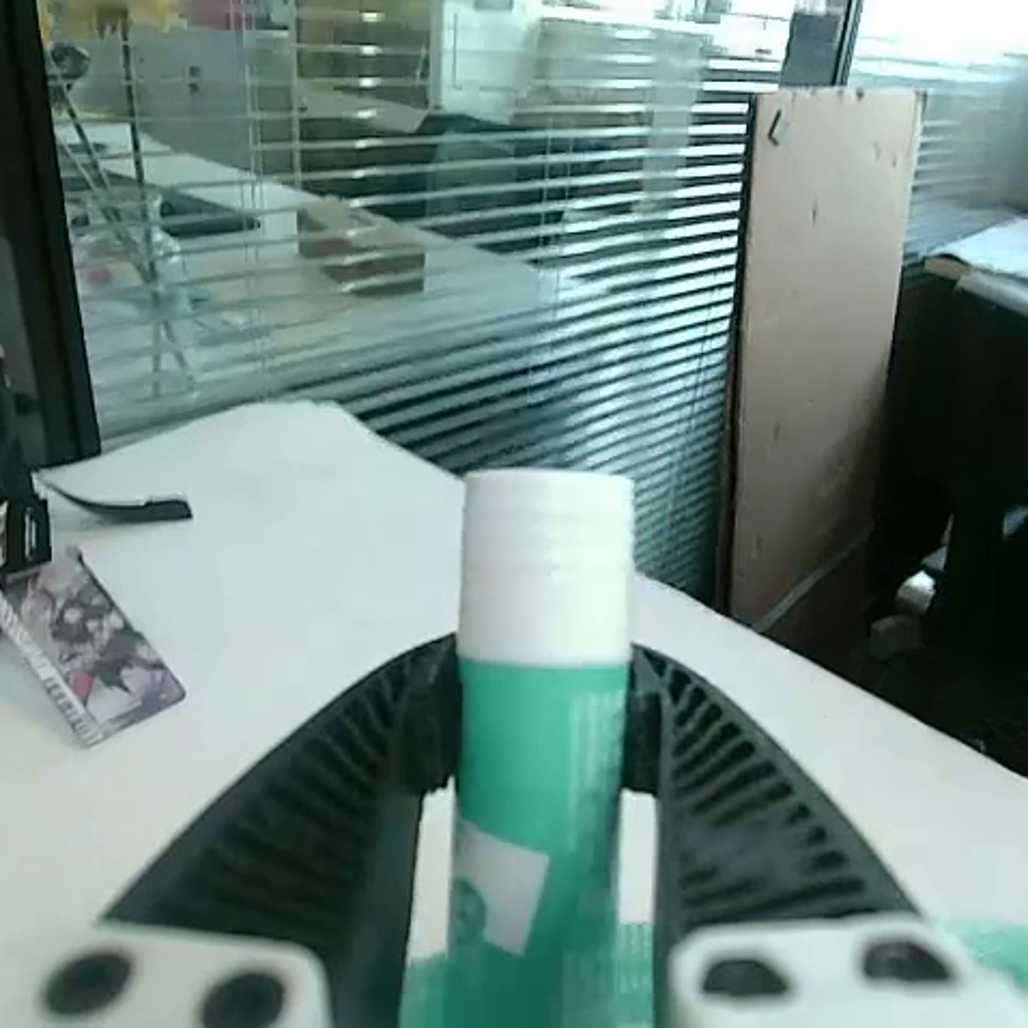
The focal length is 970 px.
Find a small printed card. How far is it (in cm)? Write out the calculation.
Pixel: (82, 646)
Endpoints: (33, 672), (122, 611)
Apparent span = sqrt((122 - 33)**2 + (672 - 611)**2) = 108 px
True span ~ 5.1 cm
Depth = focal length * true span / apparent span = 970 * 5.1 / 108 = 45.8 cm
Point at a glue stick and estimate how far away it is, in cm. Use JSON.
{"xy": [543, 663], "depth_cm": 12.3}
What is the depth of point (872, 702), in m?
0.506
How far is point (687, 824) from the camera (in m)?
0.100
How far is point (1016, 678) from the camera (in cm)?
68.9
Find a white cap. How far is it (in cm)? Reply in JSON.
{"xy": [547, 573], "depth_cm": 12.4}
